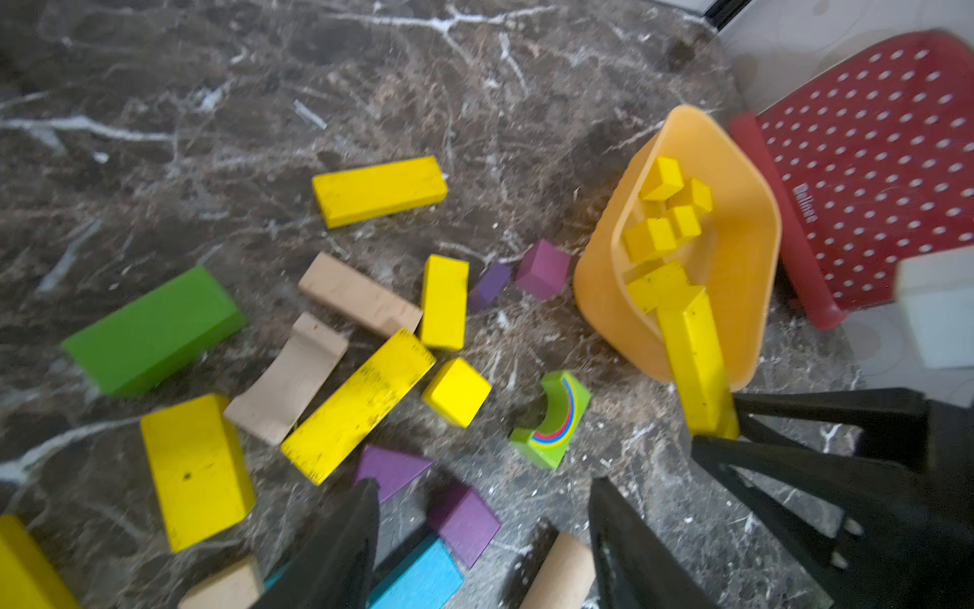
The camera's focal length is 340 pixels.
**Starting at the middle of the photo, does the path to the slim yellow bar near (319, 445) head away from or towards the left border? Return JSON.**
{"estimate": "towards"}

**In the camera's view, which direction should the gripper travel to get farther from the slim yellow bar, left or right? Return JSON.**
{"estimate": "right"}

